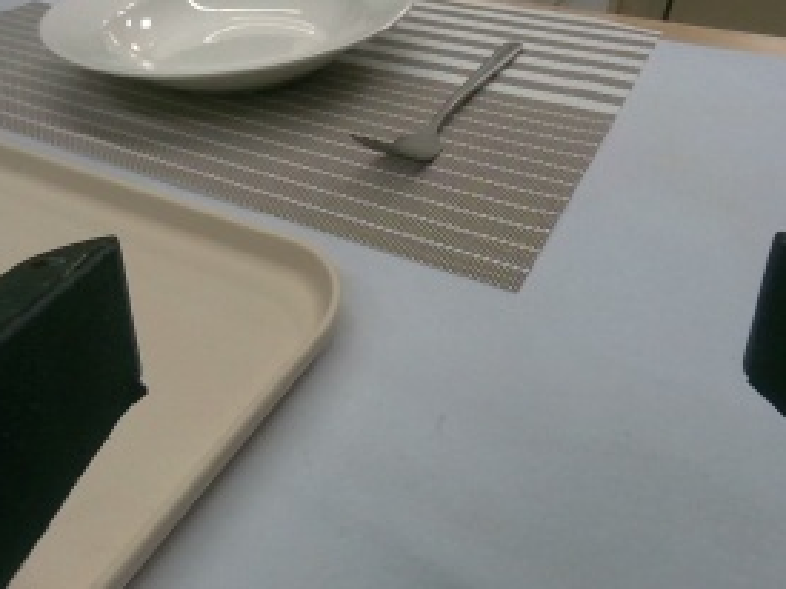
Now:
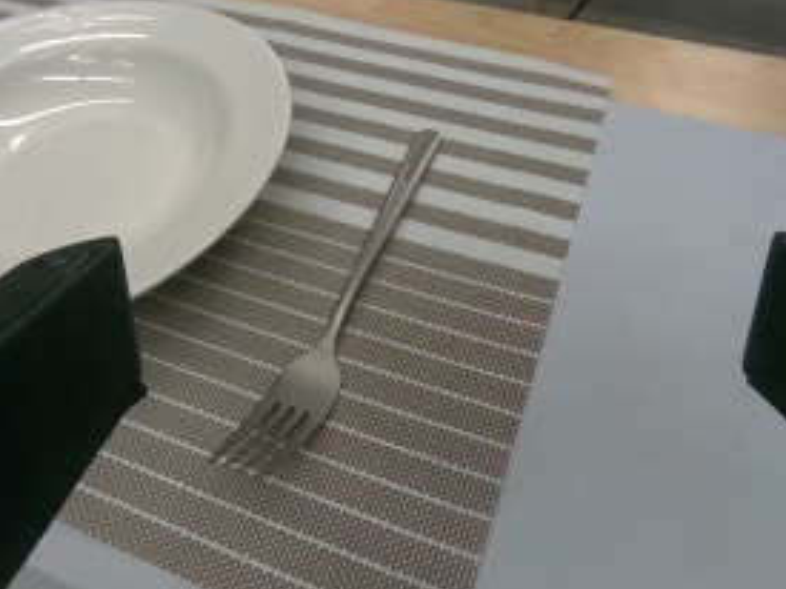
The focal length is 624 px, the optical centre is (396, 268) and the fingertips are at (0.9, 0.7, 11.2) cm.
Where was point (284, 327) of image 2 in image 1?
[395, 123]
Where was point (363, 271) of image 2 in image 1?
[457, 102]
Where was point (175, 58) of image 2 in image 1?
out of view
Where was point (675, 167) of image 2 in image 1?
[714, 69]
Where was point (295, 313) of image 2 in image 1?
[404, 118]
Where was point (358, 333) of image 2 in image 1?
[454, 130]
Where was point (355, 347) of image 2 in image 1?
[451, 135]
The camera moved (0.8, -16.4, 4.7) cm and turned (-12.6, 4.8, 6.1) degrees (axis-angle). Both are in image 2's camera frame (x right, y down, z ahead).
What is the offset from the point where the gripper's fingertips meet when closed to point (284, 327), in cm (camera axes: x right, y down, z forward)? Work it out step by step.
Same point in image 1: (395, 123)
Lens distortion: small
Corrected for the turn = (395, 123) rotated by (12.6, -4.8, -6.1) degrees = (316, -29)
Parallax in y = -29 - 327 = -356 px
Pixels from centre = -29 - 268 = -297 px
Depth = (focal length × move down - pixels from centre × move ahead) / parallax = (624 × (-16.4) - (-297) × 4.7) / (-356) = (-10233.6 - (-1395.9)) / (-356) = -8837.7 / (-356) = 24.8 cm
Right of the camera = (x - centre x) × depth / focal length = (284 - 396) × 24.8 / 624 = -4.5 cm
Down from the camera = (y - centre y) × depth / focal length = (327 - 268) × 24.8 / 624 = 2.3 cm
Offset = (right, down, depth) - fingertips = (-4.5, 2.3, 24.8) - (0.9, 0.7, 11.2) = (-5.4, 1.6, 13.6) cm
Is that point where the fingertips would close? no
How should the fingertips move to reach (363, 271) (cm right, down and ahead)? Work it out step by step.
Same point in image 1: (457, 102)
Lens distortion: small
Corrected for the turn = (457, 102) rotated by (12.6, -4.8, -6.1) degrees = (380, -59)
Parallax in y = -59 - 271 = -330 px
Pixels from centre = -59 - 268 = -327 px
Depth = (focal length × move down - pixels from centre × move ahead) / parallax = (624 × (-16.4) - (-327) × 4.7) / (-330) = (-10233.6 - (-1536.9)) / (-330) = -8696.7 / (-330) = 26.4 cm
Right of the camera = (x - centre x) × depth / focal length = (363 - 396) × 26.4 / 624 = -1.4 cm
Down from the camera = (y - centre y) × depth / focal length = (271 - 268) × 26.4 / 624 = 0.1 cm
Offset = (right, down, depth) - fingertips = (-1.4, 0.1, 26.4) - (0.9, 0.7, 11.2) = (-2.3, -0.6, 15.2) cm
Is that point where the fingertips would close? no
